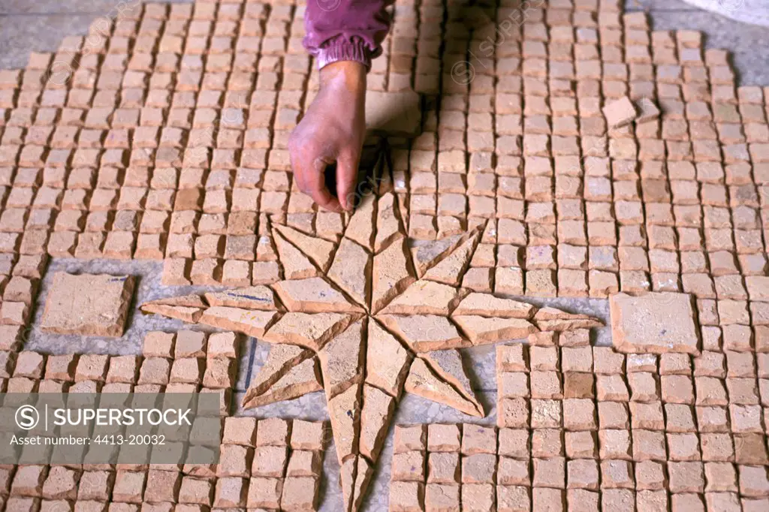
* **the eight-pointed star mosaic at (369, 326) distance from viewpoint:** 1.37 meters
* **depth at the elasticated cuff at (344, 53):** 1.45 meters
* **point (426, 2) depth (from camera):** 1.64 meters
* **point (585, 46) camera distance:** 1.59 meters
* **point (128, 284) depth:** 1.42 meters
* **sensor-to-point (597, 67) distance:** 1.57 meters
